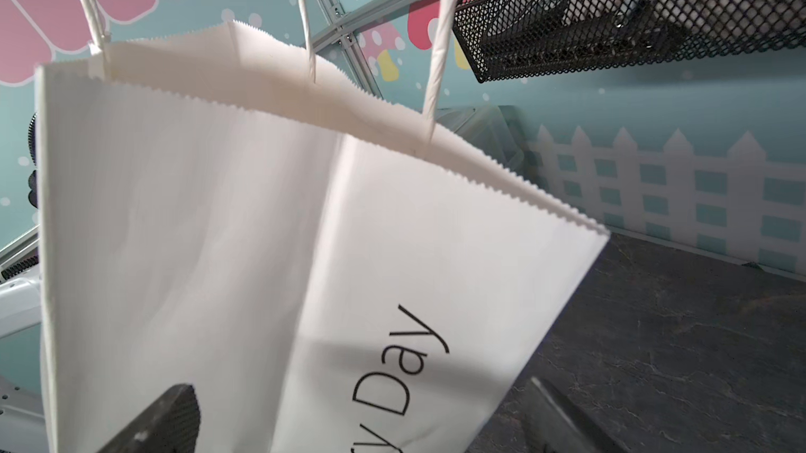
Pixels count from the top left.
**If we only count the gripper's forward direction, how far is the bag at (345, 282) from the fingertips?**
0.033 meters

